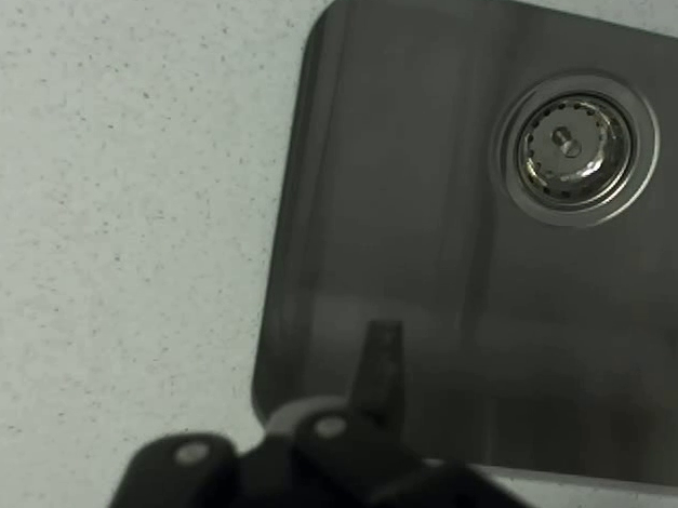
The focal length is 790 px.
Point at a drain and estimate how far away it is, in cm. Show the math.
Pixel: (579, 133)
Edges: (496, 149), (656, 149)
Size in pixels = 656 - 496 = 160 px
Physical size ~ 11.4 cm
Distance = focal length * physical size / size in pixels = 790 * 11.4 / 160 = 56.3 cm
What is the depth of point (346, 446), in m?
0.11
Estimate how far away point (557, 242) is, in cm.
58.1
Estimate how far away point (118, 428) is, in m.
0.43
